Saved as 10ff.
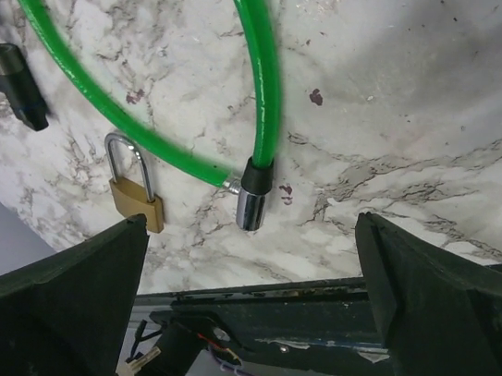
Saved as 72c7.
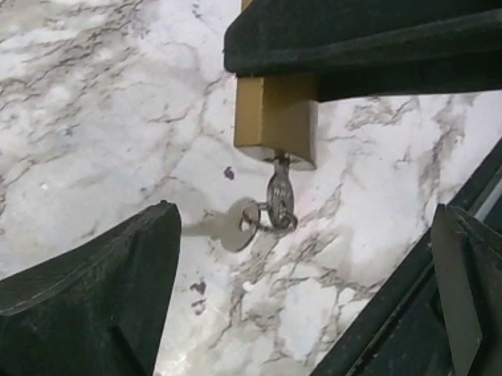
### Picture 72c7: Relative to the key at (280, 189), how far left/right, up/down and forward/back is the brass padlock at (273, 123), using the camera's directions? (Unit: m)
0.000 left, 0.020 up and 0.016 back

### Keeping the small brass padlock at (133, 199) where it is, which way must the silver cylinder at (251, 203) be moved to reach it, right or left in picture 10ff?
left

